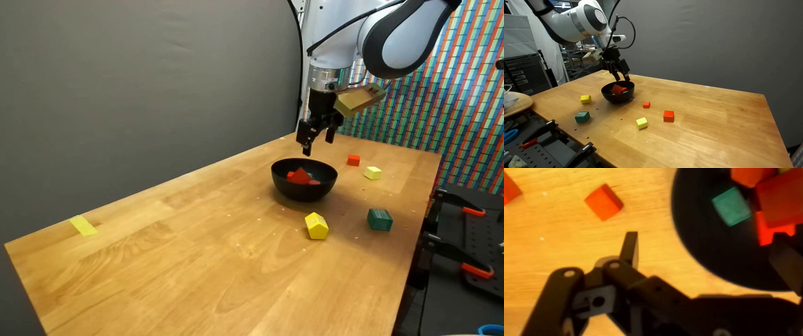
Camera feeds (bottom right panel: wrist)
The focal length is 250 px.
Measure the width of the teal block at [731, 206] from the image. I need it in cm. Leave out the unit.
2.7
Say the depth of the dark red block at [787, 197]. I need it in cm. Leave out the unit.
19.1
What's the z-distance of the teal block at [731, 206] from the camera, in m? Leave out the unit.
0.225
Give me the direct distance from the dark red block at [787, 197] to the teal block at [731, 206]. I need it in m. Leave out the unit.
0.048
